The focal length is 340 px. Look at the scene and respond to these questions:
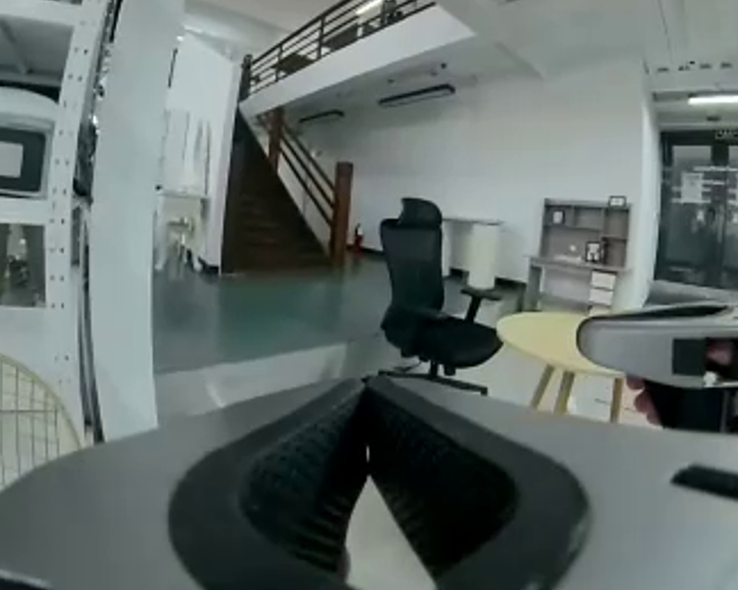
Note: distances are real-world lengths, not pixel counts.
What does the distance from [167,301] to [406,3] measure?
3904mm

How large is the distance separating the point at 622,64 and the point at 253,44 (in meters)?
7.188

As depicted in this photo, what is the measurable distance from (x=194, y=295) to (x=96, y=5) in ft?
7.311

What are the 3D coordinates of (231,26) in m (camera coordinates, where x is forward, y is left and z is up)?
(5.610, 3.043, 5.669)

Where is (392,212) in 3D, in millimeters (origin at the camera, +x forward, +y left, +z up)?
(4891, -354, 1176)

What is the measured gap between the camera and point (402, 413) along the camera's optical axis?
99 mm

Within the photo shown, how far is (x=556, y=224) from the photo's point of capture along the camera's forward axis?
327.0 centimetres

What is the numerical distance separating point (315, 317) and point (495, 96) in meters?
3.298

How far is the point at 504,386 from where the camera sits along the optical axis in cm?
220.8

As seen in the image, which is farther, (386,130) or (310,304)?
(386,130)

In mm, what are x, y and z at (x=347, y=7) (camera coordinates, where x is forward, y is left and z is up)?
(3949, 304, 4217)

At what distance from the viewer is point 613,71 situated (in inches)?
99.15

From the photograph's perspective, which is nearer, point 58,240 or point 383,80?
point 58,240

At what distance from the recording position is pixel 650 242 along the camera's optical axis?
11.307ft

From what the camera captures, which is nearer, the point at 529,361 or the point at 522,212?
the point at 529,361

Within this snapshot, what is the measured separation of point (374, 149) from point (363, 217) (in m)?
1.106

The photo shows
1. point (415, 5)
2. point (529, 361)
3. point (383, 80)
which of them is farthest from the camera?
point (383, 80)

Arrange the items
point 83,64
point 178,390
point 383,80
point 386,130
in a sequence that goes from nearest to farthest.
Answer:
point 83,64 → point 178,390 → point 383,80 → point 386,130

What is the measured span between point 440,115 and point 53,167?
14.668 feet

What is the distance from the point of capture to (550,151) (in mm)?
3181

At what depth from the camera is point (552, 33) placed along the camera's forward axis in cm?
234.5

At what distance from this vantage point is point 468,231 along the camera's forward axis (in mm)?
3976

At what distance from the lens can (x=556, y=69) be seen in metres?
2.911
